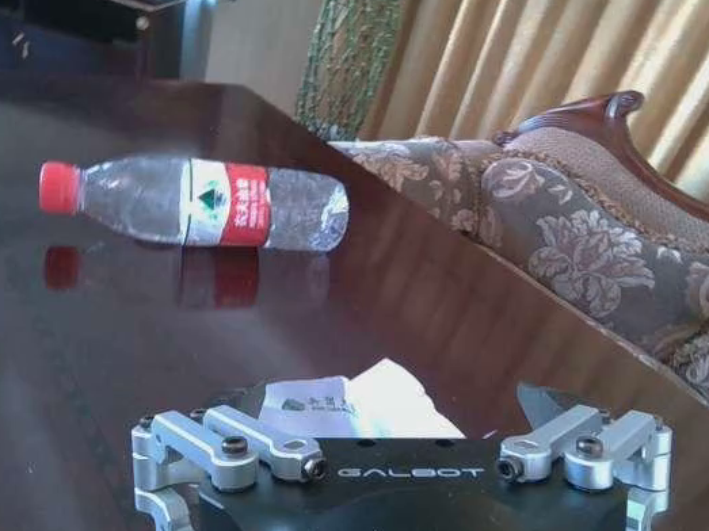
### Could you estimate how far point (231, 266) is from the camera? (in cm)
38.6 cm

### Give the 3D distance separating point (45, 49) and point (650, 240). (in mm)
2366 mm

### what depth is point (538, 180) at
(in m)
1.414 m

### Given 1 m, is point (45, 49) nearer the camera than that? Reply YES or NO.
NO

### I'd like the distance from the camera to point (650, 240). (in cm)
128.6 cm

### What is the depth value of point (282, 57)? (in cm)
283.1 cm

